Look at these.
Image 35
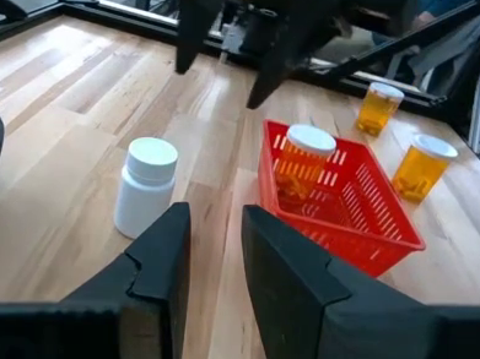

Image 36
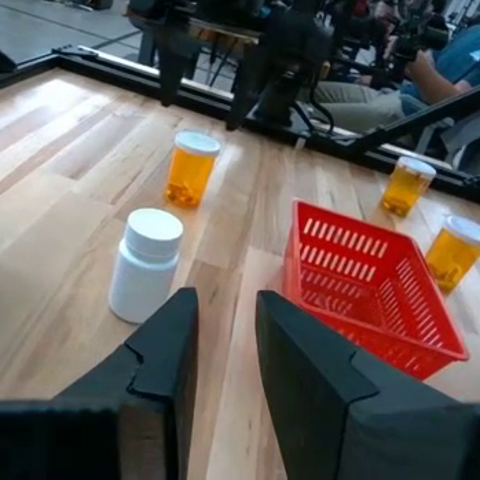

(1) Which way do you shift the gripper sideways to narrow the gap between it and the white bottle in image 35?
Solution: Left
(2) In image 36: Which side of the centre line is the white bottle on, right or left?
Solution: Left
